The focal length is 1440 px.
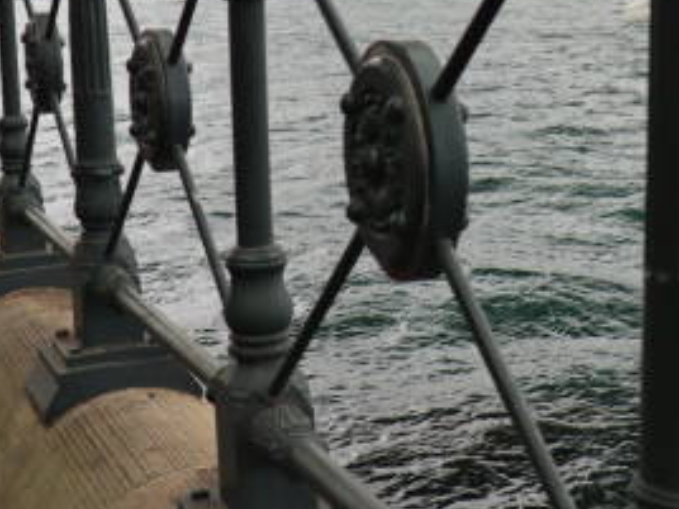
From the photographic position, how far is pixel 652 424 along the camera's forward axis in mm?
1339

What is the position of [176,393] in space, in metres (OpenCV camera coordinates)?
(-0.41, 0.35, 3.74)

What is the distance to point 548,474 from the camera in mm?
1710

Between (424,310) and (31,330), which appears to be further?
(424,310)

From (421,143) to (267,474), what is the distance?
985mm

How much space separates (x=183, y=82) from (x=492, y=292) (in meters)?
12.1

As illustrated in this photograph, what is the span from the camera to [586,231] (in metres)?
18.3

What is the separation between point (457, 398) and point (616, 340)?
229cm

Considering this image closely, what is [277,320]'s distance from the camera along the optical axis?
2.72m

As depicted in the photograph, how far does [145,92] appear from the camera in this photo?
3.29 meters

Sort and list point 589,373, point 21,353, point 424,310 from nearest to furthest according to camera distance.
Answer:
point 21,353
point 589,373
point 424,310

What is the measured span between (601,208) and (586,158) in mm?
4929

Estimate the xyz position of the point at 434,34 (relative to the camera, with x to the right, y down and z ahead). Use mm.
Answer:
(4353, -10143, 65792)

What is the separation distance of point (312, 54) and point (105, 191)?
55.7 meters

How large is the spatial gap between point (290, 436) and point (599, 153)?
23.2 m

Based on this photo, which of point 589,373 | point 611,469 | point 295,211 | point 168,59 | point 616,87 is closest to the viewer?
point 168,59

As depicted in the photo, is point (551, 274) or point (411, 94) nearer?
point (411, 94)

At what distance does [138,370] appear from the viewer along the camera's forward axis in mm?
3759

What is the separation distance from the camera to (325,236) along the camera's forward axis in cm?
1872

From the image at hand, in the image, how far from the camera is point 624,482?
30.7 feet

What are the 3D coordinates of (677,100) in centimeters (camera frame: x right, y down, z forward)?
(30, -14, 124)

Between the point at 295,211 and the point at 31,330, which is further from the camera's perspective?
the point at 295,211

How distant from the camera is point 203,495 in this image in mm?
2751
